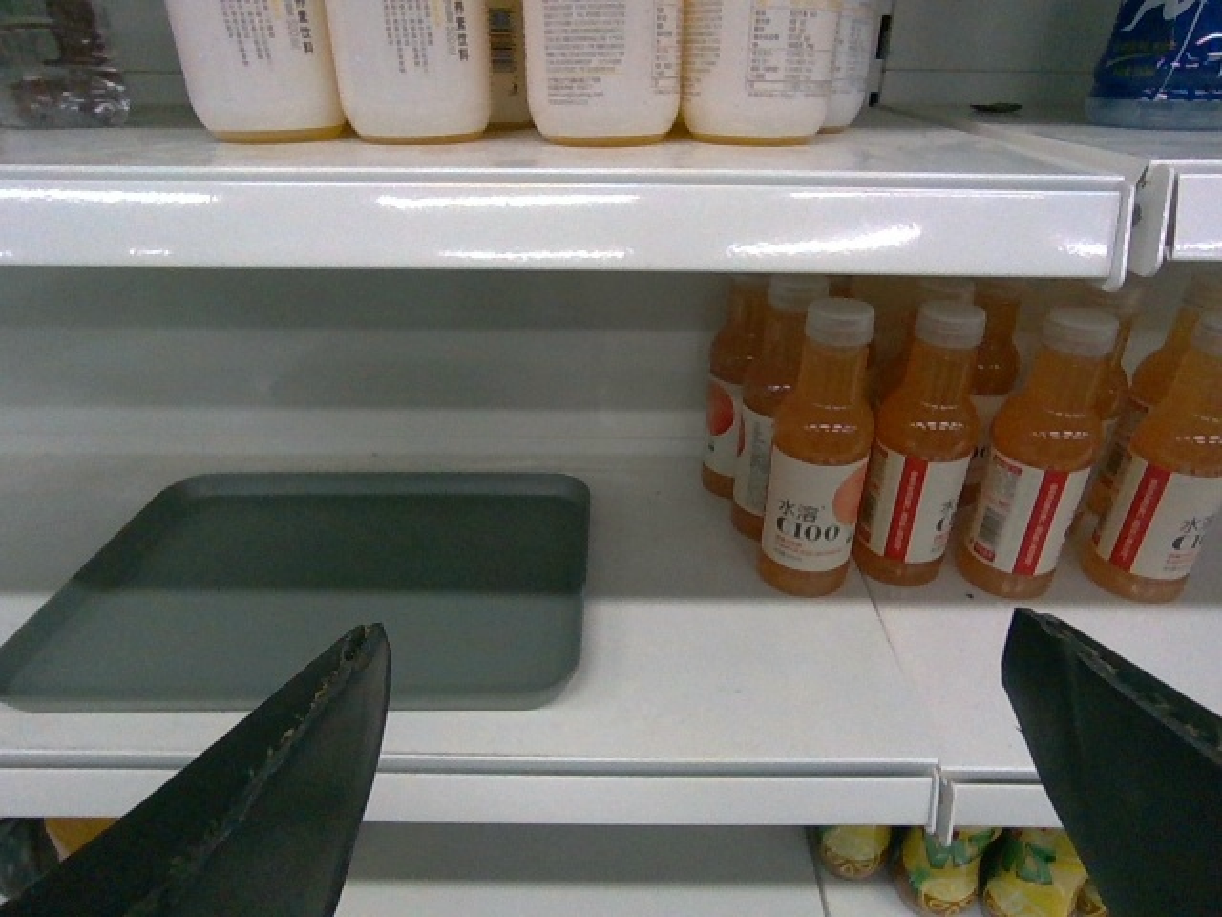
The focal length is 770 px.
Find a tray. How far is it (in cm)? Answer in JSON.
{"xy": [485, 583], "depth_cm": 52.5}
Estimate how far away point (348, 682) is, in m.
0.09
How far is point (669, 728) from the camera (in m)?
0.42
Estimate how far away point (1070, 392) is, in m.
0.46
